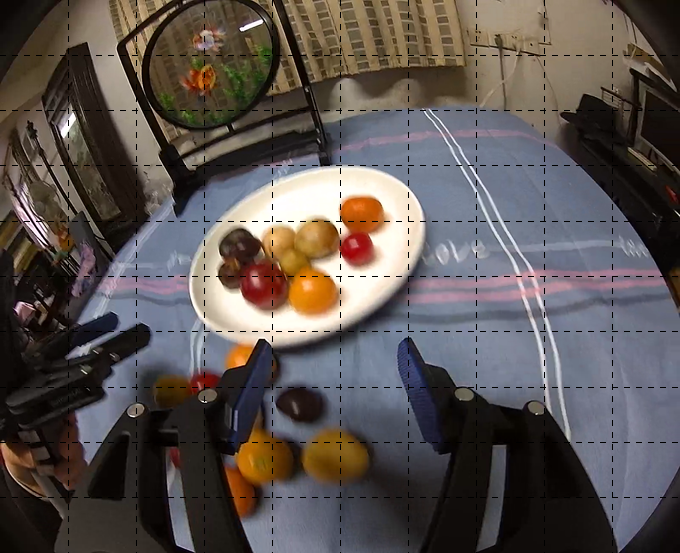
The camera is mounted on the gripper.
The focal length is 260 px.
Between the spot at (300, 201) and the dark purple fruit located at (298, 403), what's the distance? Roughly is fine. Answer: 10 inches
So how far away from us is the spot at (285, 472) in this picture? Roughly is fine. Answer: 5 inches
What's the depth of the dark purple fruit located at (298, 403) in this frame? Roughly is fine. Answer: 6 inches
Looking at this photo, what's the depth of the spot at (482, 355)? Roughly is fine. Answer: 6 inches
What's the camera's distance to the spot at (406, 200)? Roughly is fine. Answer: 10 inches
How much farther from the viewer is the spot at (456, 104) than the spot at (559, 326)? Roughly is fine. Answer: 27 inches
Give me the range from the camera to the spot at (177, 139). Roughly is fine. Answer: 42 inches
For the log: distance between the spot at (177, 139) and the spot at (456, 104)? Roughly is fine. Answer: 54 inches
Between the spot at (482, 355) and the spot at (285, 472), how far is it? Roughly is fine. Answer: 6 inches
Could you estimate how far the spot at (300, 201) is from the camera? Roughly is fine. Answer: 13 inches
